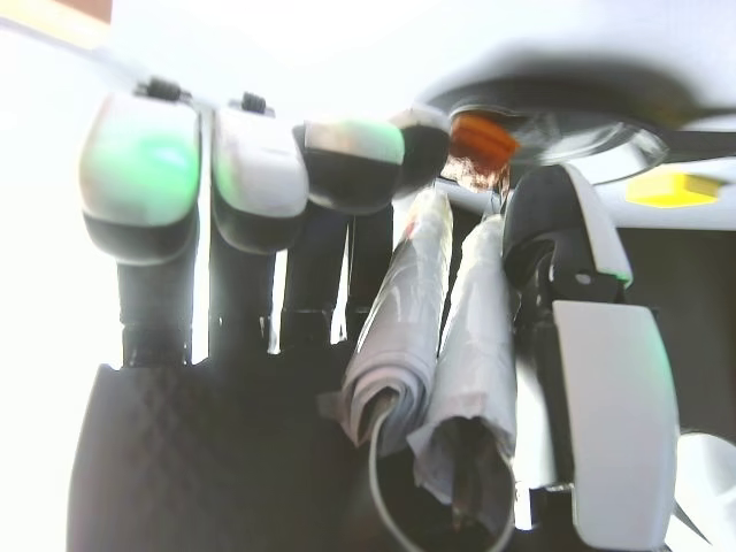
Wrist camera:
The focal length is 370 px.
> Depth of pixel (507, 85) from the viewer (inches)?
about 6.7 inches
